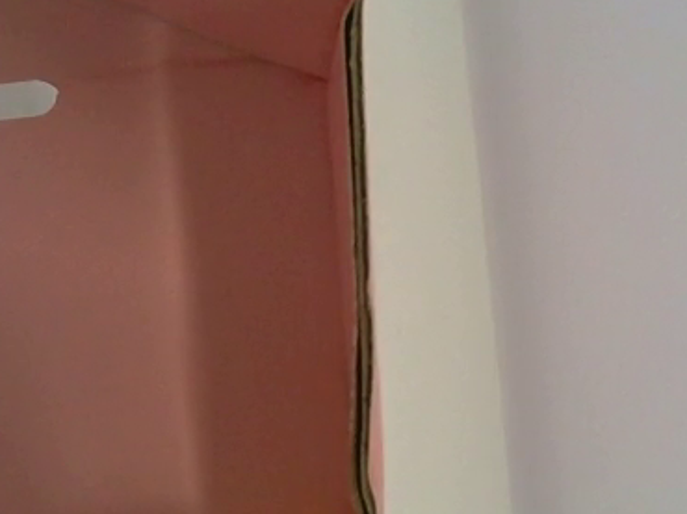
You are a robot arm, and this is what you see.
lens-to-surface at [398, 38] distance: 40 cm
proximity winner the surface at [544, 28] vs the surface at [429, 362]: the surface at [429, 362]
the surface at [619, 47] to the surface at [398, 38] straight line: 20 cm
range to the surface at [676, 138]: 49 cm
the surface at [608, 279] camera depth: 52 cm
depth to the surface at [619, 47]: 51 cm
